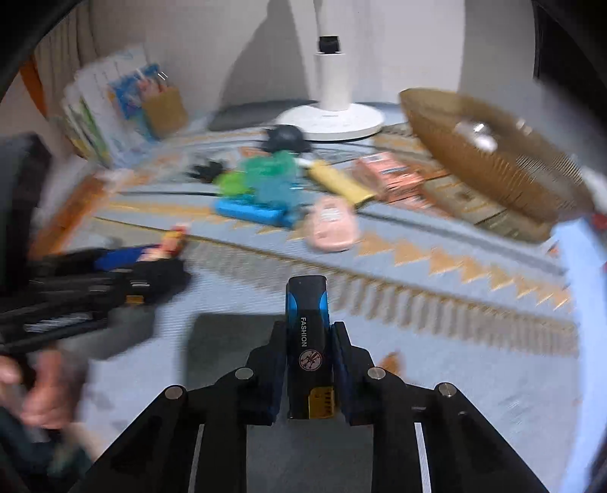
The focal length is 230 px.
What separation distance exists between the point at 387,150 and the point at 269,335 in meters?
0.245

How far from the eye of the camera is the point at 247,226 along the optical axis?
0.190 meters

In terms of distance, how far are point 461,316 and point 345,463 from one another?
111 millimetres

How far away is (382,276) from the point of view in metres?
0.148

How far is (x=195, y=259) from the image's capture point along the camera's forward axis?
176 mm

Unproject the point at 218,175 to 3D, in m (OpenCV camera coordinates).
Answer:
(-0.098, -0.104, 0.235)

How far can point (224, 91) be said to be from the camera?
0.391 m

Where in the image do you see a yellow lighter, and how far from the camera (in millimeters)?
(337, 182), 195 millimeters

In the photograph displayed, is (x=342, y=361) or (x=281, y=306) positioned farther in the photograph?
(x=281, y=306)

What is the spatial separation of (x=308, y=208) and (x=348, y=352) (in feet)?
0.447

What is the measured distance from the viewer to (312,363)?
9.8cm

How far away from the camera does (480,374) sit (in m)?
0.099

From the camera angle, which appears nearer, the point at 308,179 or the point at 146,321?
the point at 146,321

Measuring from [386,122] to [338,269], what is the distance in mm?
292

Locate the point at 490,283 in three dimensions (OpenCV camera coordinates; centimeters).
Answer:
(13.6, 1.1, 13.2)

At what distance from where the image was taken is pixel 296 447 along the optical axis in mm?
94

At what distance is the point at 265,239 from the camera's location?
0.179 meters
